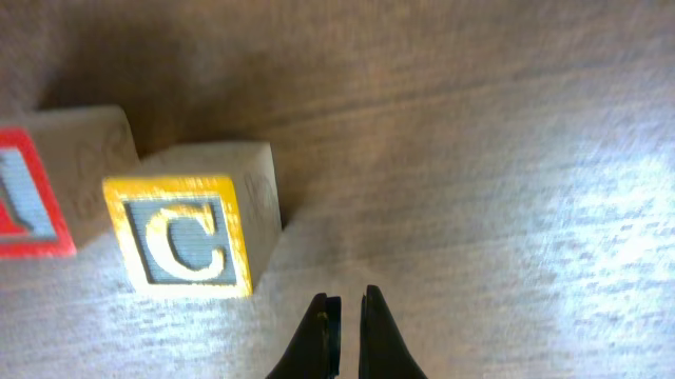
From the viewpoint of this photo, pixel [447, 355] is 12.0 cm away.
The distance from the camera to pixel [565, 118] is 8.8 cm.
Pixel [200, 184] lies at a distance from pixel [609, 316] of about 12.8 cm.
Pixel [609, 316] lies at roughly 10.8 cm from the camera.
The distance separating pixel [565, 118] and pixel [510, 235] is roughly 3.6 cm.
